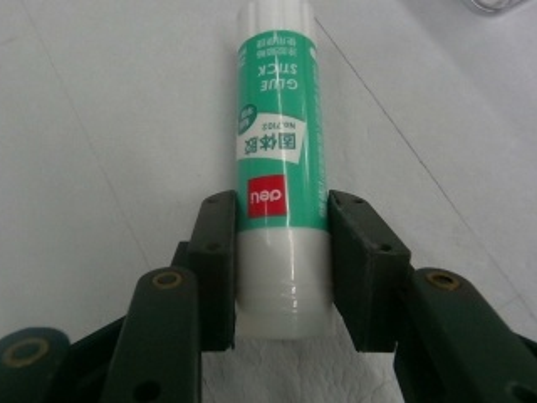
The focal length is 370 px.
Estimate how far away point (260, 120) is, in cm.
8.4
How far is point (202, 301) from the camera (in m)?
0.069
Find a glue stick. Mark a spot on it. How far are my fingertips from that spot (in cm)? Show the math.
Where the fingertips would meet: at (278, 222), depth: about 11.2 cm
Glue stick: at (282, 235), depth: about 7.6 cm
Ahead = object depth - fingertip depth = 7.6 - 11.2 = -3.6 cm
Right of the fingertips: about -0.2 cm
Down from the fingertips: about 0.1 cm
Distance = sqrt(ahead^2 + right^2 + down^2) = sqrt((-3.6)^2 + (-0.2)^2 + 0.1^2) = 3.6 cm
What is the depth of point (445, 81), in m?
0.127
